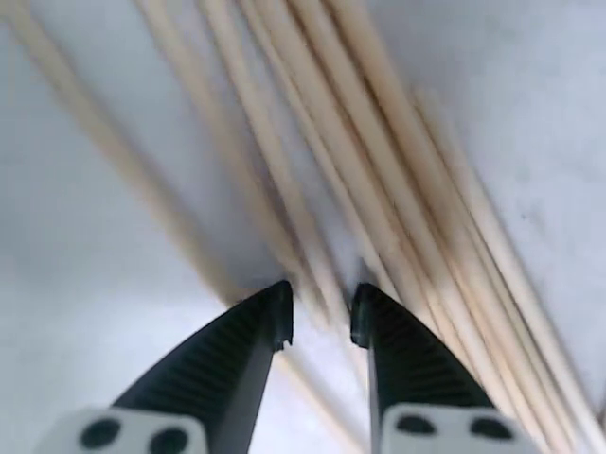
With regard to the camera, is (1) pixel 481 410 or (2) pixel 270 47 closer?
(1) pixel 481 410

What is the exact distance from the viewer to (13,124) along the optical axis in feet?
0.37

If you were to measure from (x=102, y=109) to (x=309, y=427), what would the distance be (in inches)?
4.87

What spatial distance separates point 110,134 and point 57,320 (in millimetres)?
60

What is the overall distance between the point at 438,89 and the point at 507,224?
4.7cm

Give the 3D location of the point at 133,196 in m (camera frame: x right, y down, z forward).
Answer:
(-0.051, -0.009, 0.122)

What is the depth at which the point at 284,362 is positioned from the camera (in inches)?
5.65

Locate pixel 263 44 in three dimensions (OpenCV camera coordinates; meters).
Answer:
(-0.013, -0.049, 0.115)

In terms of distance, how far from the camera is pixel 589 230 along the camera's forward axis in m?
0.13

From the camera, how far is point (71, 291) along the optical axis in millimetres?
128

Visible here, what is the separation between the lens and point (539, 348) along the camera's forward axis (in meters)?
0.15

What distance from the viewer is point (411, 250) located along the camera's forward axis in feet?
0.44

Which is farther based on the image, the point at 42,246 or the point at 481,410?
the point at 42,246

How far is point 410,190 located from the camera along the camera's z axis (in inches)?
5.03

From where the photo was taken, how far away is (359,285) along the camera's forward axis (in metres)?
0.14

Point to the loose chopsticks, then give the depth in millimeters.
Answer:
(379, 181), 128 millimeters

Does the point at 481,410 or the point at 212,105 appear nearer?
the point at 481,410
